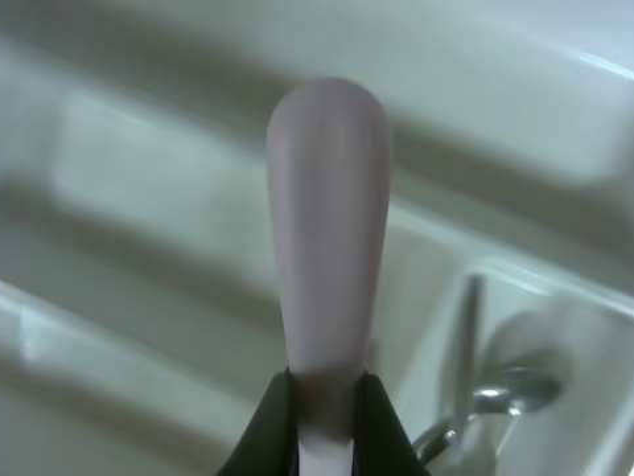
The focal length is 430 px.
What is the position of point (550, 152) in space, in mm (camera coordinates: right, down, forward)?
(107, -39, 194)

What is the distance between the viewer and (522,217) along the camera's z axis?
19.9 centimetres

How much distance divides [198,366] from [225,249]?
6.9 centimetres

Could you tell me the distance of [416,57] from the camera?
19.7 centimetres

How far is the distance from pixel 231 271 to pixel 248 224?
0.027 metres

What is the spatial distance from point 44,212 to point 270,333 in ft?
0.483

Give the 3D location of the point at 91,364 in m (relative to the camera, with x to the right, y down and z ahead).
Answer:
(-0.132, 0.074, 0.252)

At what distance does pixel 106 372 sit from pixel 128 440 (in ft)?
0.146

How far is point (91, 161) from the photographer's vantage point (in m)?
0.236

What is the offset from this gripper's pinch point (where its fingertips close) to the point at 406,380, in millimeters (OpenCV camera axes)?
(45, 39, 127)

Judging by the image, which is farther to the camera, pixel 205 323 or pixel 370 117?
pixel 205 323

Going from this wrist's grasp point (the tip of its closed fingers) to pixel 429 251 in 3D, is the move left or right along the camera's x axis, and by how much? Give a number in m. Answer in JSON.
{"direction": "right", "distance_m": 0.054}

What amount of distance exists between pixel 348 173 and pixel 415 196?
13.6cm

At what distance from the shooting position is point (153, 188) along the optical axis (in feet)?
0.755

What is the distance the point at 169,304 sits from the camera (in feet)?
0.771

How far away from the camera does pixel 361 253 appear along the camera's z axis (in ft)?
0.272

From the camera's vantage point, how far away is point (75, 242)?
0.242 m

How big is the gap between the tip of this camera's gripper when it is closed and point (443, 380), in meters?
0.145

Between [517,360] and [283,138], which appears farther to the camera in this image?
[517,360]

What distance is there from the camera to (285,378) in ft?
0.287

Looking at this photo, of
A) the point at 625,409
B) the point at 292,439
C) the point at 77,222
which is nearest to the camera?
the point at 292,439

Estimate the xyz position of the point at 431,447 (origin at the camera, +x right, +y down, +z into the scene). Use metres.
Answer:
(0.061, 0.112, 0.227)

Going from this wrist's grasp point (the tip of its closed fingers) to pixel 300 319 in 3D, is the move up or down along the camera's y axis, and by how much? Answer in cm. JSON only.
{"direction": "up", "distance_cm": 1.8}

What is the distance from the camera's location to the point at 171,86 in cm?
21.6

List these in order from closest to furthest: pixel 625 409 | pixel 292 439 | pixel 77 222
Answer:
1. pixel 292 439
2. pixel 625 409
3. pixel 77 222

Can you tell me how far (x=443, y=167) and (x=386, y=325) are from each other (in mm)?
84

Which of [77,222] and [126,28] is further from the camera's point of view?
[77,222]
